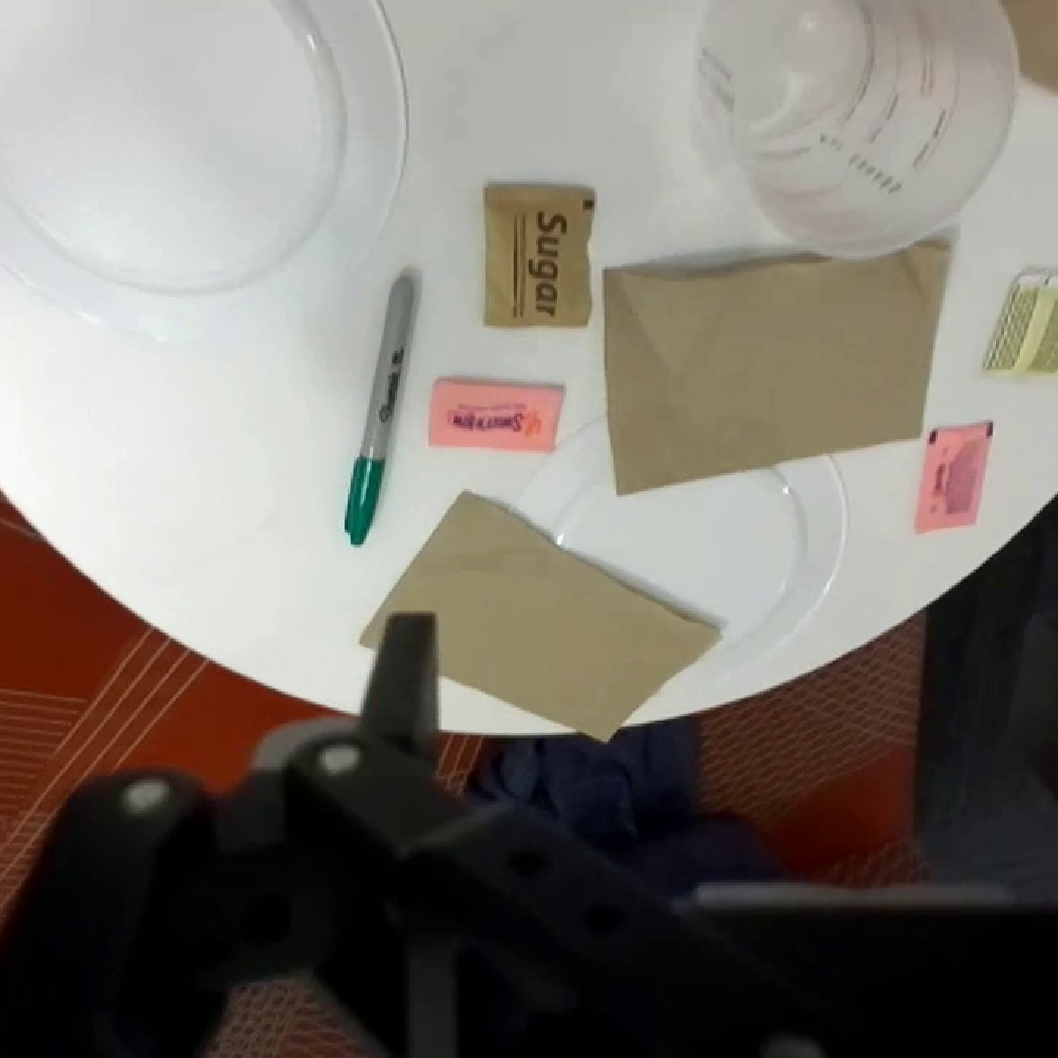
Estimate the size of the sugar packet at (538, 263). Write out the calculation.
Actual size ≈ 6.2 cm
Endpoints: (538, 185), (538, 326)
Size in the image = 326 - 185 = 141 px
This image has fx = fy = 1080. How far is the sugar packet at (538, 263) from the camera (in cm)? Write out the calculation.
Distance from the camera = focal length × actual size / size in the image = 1080 × 6.2 / 141 = 47.5 cm
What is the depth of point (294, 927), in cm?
11.6
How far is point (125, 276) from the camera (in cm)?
45.4
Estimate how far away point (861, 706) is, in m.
1.054
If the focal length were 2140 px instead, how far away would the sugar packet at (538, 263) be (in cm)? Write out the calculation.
Distance from the camera = focal length × actual size / size in the image = 2140 × 6.2 / 141 = 94.1 cm
